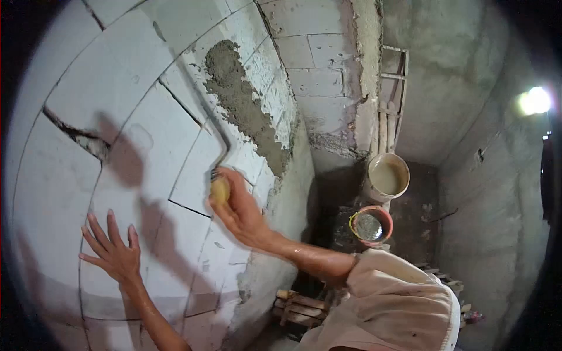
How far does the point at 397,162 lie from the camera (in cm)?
108.0

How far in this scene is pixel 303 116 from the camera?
1.217 meters

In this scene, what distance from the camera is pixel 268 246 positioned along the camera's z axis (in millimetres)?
276

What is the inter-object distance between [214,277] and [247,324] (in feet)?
2.180

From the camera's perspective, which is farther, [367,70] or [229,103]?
[367,70]

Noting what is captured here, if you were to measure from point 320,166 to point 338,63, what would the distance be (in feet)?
3.784

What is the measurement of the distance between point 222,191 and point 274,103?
28.47 inches

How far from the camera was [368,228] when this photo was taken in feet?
3.939

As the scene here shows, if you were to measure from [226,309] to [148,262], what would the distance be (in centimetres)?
59.0

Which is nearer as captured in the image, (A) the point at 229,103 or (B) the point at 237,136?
(A) the point at 229,103

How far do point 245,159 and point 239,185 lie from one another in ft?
1.525

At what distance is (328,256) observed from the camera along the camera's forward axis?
318mm

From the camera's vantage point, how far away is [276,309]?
1383 millimetres

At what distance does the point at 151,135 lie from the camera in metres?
0.318

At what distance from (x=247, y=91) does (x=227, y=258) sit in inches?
26.76

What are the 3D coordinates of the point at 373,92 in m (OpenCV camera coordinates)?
(0.494, -0.466, 0.792)

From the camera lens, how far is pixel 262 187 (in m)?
0.886

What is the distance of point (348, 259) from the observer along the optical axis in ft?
1.071

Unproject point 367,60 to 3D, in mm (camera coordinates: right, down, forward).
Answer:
(399, -545, 627)

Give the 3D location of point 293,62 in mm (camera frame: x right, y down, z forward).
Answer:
(66, -615, 807)

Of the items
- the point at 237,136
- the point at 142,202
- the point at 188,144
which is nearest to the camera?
the point at 142,202

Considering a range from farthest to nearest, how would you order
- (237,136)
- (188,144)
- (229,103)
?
1. (237,136)
2. (229,103)
3. (188,144)
